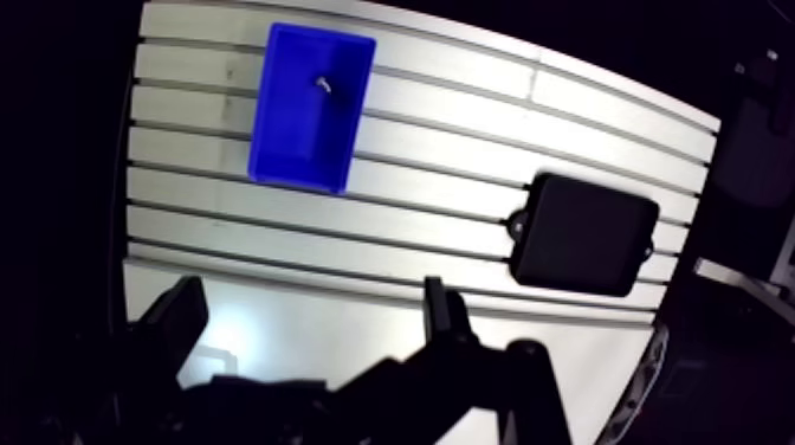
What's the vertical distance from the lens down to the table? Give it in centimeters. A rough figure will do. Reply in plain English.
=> The camera is at 51 centimetres.
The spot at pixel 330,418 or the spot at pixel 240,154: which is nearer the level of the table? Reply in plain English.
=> The spot at pixel 240,154 is lower.
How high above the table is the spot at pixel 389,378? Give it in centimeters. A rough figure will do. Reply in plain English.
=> Its height is 43 centimetres.
